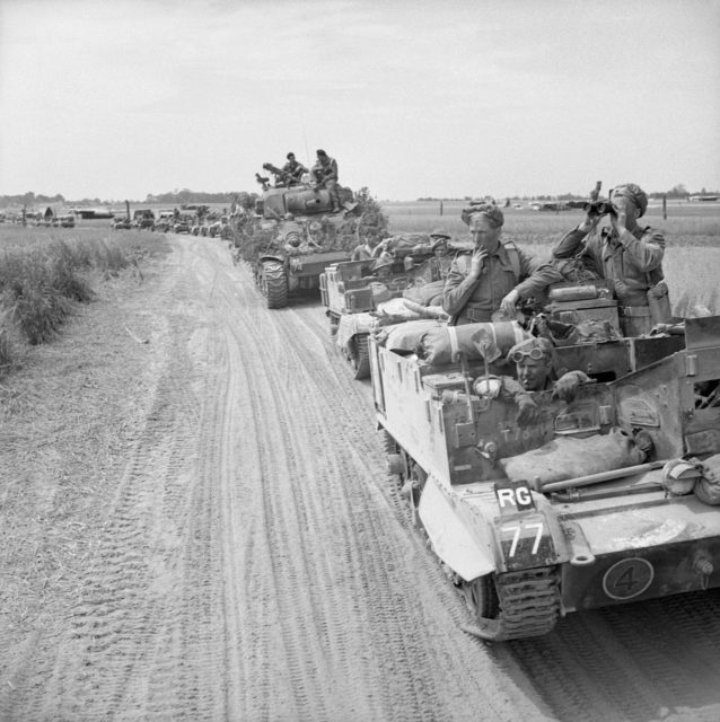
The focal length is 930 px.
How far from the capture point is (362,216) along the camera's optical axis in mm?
21297

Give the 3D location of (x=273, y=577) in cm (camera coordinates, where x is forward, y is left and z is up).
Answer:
(657, 61, -153)

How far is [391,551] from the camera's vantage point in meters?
6.93

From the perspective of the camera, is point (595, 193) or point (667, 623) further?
point (595, 193)

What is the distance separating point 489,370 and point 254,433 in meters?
4.42

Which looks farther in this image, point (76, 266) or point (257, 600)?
point (76, 266)

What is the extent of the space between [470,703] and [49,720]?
223 centimetres

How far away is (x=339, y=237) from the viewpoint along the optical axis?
20078 millimetres

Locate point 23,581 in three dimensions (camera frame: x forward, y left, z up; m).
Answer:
(6.51, 2.36, -1.55)

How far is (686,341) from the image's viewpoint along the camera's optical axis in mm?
5223

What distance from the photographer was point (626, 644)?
17.6 ft

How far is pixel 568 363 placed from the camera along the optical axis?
6.05 metres

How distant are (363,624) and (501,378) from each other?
5.79 feet

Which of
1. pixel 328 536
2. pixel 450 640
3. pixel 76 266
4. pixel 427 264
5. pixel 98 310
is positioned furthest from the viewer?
pixel 76 266

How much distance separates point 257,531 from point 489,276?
2.73 meters

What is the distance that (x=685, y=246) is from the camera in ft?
82.1

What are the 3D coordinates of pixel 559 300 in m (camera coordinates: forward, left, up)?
(6.91, -1.48, 0.45)

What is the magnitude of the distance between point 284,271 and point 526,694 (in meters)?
14.7

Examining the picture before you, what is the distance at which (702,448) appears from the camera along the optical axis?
210 inches

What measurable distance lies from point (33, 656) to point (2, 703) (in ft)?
1.59

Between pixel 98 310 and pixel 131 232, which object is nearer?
pixel 98 310

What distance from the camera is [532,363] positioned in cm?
582

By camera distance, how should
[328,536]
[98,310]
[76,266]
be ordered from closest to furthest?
[328,536] < [98,310] < [76,266]
